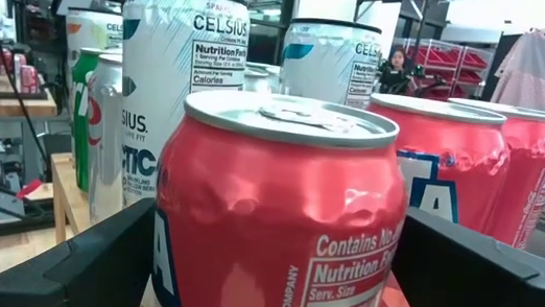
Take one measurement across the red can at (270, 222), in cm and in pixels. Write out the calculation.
Real span: about 5.4 cm
Edge pixels: (156, 218), (400, 228)
Span in the image = sqrt((400 - 156)^2 + (228 - 218)^2) = 244 px
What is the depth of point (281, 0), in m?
4.563
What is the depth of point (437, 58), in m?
4.936
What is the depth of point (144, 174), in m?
0.152
